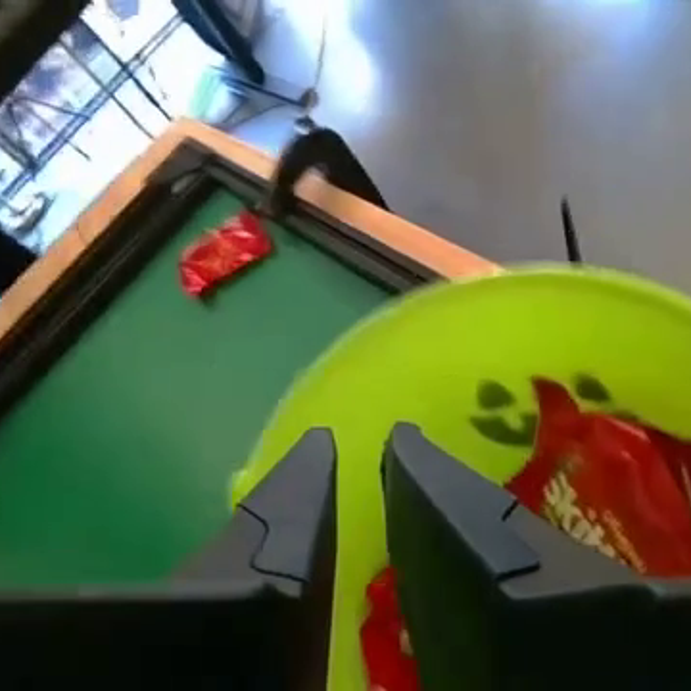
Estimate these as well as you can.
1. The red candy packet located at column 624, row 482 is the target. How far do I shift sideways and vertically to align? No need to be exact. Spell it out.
eight centimetres to the right / four centimetres down
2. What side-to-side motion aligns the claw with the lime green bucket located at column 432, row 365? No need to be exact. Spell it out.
three centimetres to the right
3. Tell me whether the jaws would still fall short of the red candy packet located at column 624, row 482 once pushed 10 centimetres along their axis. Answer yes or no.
no
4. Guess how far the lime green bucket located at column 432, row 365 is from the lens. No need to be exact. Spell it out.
twenty-one centimetres
